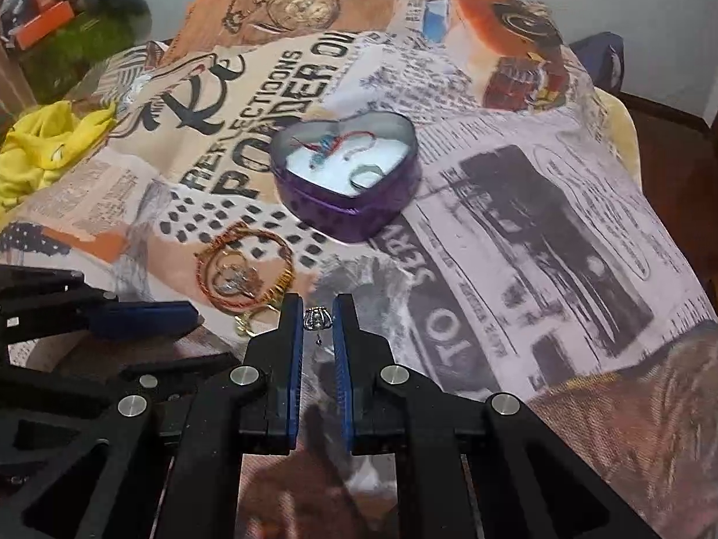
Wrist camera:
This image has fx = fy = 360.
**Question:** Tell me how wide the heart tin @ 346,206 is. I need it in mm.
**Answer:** 92

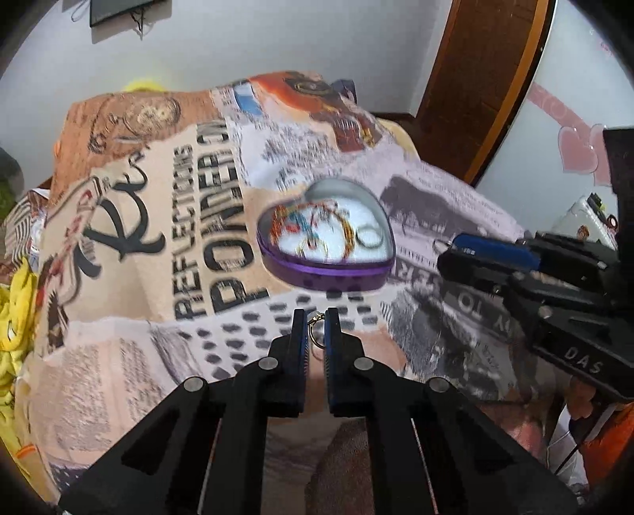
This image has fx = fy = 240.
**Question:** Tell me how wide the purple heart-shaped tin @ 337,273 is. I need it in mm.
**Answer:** 98

